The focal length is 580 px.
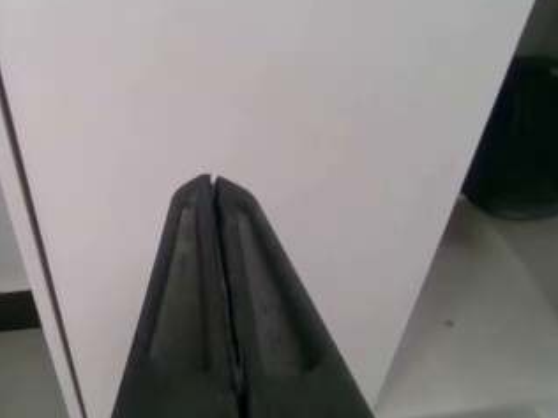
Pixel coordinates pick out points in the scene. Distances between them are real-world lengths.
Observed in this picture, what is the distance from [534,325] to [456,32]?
0.467 meters

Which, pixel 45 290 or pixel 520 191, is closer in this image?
pixel 45 290

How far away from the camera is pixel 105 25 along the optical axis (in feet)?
0.839

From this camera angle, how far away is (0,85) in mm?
260

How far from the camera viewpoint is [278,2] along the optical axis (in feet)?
0.893

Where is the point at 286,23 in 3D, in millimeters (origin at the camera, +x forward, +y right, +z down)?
(281, 3, -88)

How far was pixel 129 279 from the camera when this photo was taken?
37.0 cm

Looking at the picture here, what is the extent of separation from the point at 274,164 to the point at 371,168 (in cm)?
6.0

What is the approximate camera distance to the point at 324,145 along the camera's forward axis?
335 millimetres

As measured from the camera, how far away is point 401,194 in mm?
377

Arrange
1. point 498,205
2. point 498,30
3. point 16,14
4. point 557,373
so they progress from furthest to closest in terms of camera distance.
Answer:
1. point 557,373
2. point 498,205
3. point 498,30
4. point 16,14

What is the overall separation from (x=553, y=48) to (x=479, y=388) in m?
0.364

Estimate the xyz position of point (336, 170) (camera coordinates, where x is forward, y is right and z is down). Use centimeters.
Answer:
(35.0, 3.2, -2.3)

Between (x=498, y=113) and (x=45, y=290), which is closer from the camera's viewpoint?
(x=45, y=290)

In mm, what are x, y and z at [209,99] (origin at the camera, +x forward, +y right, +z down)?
(296, -36, -56)

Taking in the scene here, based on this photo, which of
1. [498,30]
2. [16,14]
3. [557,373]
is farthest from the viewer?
[557,373]

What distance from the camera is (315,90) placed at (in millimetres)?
310

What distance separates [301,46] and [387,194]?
0.123 m

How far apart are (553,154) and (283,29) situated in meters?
0.320

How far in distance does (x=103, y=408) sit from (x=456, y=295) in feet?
1.388

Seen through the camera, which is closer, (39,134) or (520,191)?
(39,134)

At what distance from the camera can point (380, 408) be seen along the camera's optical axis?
589mm

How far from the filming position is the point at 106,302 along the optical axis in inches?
14.94
